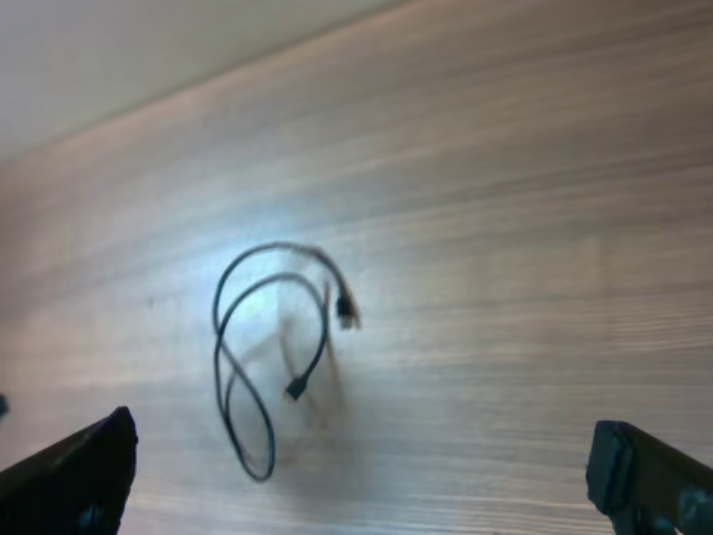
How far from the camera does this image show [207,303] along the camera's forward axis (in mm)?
585

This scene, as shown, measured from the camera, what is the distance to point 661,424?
36.6 cm

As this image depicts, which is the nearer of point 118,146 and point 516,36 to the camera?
point 516,36

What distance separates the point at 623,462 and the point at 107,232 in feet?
2.362

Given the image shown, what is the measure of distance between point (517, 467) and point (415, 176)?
0.938 feet

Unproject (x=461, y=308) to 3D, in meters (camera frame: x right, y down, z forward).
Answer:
(0.098, 0.038, 0.448)

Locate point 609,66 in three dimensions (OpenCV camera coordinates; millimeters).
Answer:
(224, -178, 416)

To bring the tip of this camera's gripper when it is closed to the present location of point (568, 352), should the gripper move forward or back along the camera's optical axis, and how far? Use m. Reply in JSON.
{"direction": "forward", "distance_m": 0.308}

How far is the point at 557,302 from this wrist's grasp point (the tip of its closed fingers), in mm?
360

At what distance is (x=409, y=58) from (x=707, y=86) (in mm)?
272

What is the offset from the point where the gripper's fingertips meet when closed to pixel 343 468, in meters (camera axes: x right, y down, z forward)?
(-0.015, 0.166, 0.384)

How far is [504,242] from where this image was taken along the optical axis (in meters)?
0.438

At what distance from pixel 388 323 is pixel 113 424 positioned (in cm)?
39.8

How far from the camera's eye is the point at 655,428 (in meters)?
0.368

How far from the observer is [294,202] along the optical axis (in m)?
0.547

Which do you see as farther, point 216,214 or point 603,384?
point 216,214

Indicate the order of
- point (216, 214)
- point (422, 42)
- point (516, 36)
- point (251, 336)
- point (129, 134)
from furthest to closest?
point (129, 134) > point (216, 214) > point (251, 336) > point (422, 42) > point (516, 36)

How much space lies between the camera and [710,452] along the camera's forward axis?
35.0cm

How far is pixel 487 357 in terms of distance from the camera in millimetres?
432

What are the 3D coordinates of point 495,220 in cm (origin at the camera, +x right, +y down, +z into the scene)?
(12.9, -4.3, 44.4)

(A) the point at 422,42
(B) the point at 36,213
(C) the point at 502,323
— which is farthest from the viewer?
(B) the point at 36,213

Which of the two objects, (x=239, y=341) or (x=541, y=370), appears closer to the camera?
(x=541, y=370)

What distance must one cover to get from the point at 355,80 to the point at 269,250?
212 mm

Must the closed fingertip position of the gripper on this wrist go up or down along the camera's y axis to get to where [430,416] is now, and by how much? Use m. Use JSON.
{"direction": "down", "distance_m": 0.105}

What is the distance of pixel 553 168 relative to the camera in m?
0.427

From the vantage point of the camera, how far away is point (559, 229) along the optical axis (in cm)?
41.8

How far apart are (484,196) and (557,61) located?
5.52 inches
